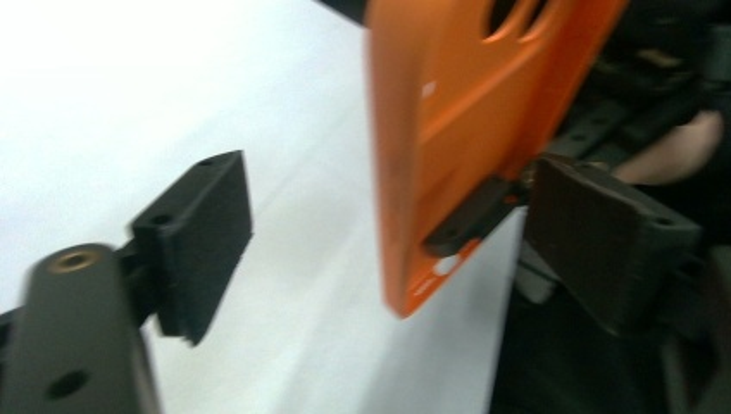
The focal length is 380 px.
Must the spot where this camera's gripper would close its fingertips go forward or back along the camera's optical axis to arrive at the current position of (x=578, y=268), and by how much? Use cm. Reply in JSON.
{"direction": "back", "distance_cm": 2.1}

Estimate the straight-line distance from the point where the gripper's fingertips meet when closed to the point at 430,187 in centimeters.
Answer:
1.7

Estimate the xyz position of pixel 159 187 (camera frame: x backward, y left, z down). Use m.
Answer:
(-0.259, 0.143, -0.014)

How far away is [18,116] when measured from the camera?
0.836 ft

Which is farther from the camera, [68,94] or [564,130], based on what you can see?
[68,94]

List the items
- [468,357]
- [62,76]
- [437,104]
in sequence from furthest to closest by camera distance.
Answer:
[62,76]
[468,357]
[437,104]

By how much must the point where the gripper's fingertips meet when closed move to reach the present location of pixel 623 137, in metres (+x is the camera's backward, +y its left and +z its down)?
(-0.033, -0.093, -0.022)

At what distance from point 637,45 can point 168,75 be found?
1.095ft

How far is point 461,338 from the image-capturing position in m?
0.27

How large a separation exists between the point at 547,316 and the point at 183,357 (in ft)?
0.89

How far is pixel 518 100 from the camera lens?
12.2cm

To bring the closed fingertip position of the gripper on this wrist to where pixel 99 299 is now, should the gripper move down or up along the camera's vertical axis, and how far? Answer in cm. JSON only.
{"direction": "down", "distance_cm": 2.0}

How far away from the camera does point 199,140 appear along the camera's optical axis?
29.3 cm

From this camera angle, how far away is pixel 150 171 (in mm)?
264

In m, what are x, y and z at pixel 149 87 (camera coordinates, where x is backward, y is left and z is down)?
(-0.308, 0.180, -0.100)

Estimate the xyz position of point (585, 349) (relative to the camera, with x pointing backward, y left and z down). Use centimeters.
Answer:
(-30.0, -17.7, 11.5)

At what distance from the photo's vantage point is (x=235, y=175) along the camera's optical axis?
0.312ft

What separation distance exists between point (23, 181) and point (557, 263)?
0.30 metres

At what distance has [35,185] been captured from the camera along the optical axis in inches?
9.11

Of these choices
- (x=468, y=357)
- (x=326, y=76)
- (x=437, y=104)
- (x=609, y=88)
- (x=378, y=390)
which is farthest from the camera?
(x=326, y=76)

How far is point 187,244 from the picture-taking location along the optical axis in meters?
0.07

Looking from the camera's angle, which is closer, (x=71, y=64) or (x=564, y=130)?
(x=564, y=130)

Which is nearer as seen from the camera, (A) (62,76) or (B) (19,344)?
(B) (19,344)

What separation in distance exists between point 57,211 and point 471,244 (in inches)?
9.58

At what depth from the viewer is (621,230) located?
74 mm

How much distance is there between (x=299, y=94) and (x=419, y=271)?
10.56 inches

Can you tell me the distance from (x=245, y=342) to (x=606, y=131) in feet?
0.69
